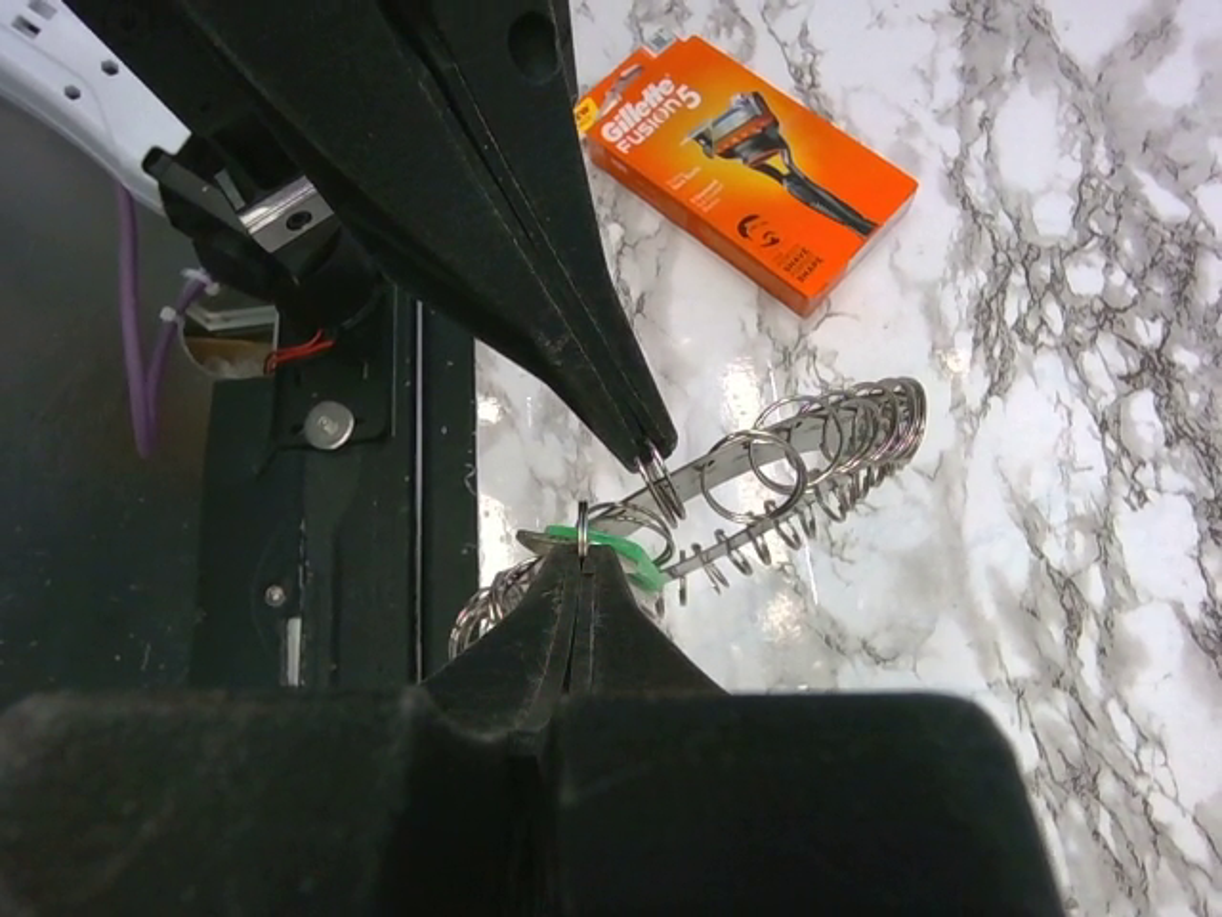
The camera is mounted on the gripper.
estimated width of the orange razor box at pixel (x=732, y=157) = 0.105 metres
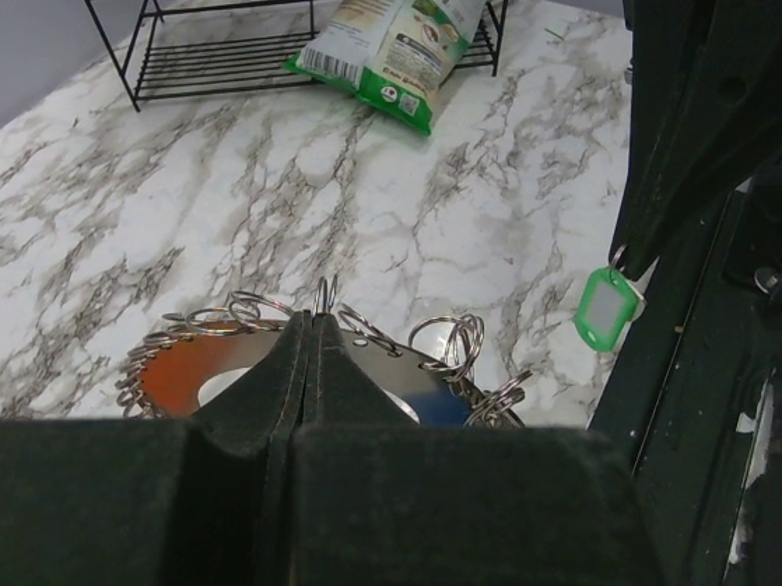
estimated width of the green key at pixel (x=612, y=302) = 0.022 metres
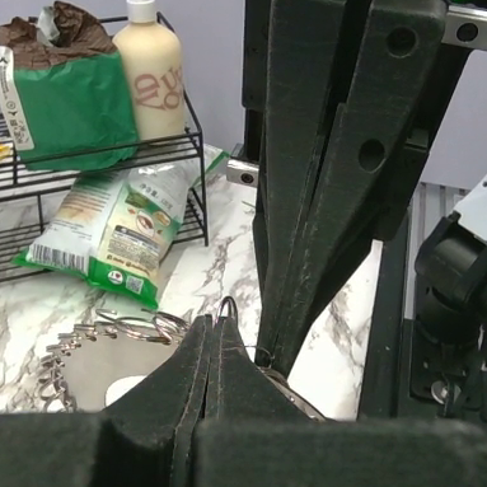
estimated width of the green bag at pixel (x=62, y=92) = 0.127 metres
